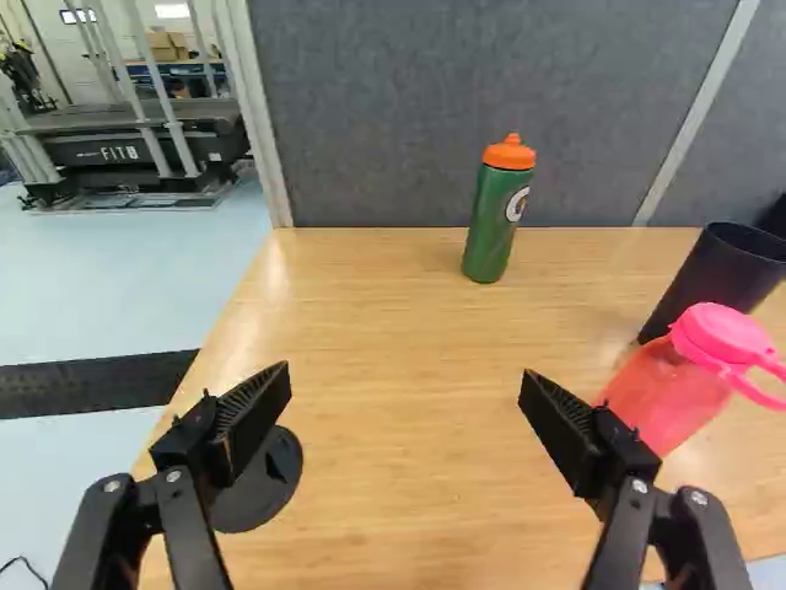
the green bottle seen at column 493, row 226 length: 222 millimeters
required jaw opening for the green bottle seen at column 493, row 226: 74 millimeters
the bench z distance from camera: 326 millimeters
